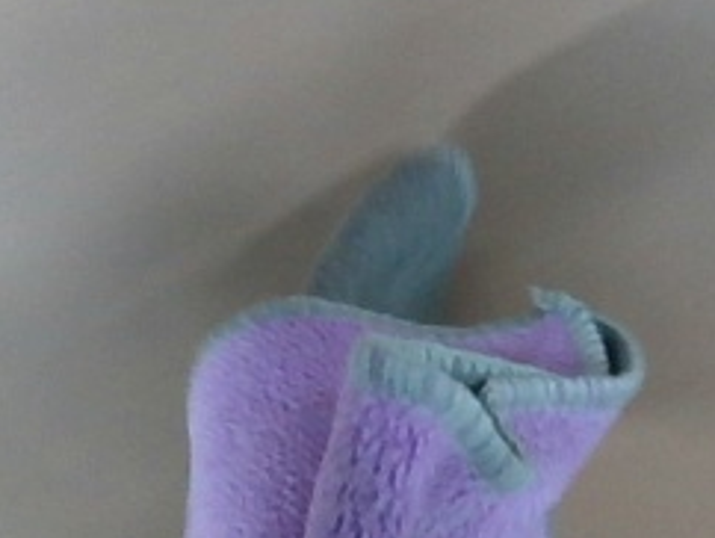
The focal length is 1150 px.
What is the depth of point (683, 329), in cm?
32.9
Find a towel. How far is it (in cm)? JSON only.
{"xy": [370, 436], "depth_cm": 14.6}
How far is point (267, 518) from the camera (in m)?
0.15
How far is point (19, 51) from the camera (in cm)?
31.4
